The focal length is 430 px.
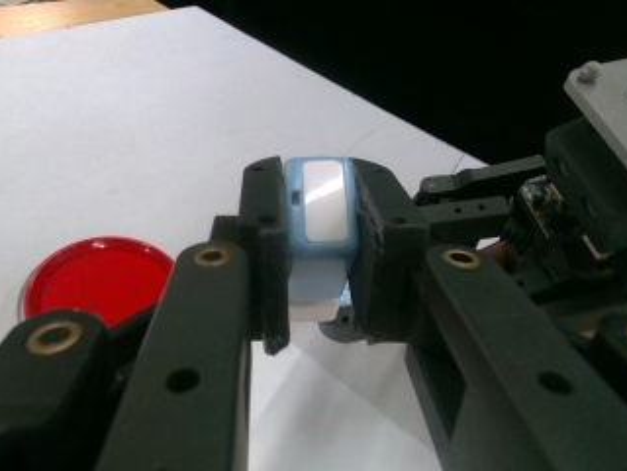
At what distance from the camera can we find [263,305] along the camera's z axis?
0.087 meters

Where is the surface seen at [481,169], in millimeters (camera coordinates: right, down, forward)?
(76, -30, 200)

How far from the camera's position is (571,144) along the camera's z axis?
6.21 inches

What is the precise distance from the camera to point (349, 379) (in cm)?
23.4

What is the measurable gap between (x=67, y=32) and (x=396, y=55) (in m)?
0.696

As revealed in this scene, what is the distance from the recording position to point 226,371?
0.053 m

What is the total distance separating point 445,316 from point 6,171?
28.5 centimetres

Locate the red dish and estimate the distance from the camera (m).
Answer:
[96,281], 0.207 m

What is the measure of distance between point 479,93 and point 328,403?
88.4 centimetres

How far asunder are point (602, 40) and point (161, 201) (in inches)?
35.99

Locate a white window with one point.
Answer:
(320, 226)

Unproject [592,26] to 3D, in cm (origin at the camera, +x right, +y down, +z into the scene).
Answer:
(51.8, -38.9, 82.5)

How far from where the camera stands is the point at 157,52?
1.385 ft

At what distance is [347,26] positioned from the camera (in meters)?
0.907

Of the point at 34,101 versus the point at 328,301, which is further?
the point at 34,101

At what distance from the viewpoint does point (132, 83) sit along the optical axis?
1.205 feet

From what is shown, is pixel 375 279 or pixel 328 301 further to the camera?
pixel 328 301

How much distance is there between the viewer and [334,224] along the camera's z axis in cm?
9.7
